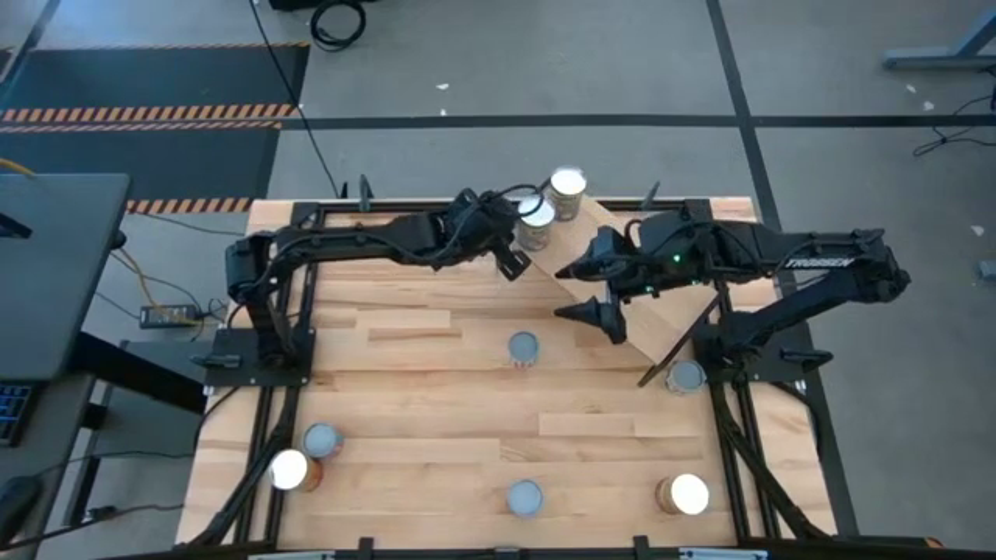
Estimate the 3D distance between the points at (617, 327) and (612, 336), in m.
0.022
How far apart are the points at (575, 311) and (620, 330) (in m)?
0.075
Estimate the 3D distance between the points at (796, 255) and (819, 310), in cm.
22.8
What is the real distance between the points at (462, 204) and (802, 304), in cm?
58.8
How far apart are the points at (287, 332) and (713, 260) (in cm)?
72.8
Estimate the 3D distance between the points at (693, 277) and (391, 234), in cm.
42.4
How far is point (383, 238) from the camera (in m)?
0.723
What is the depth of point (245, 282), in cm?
68.3
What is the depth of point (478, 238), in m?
0.757
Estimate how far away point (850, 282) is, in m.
0.726
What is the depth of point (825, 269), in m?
0.656
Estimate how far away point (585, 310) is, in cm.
67.9
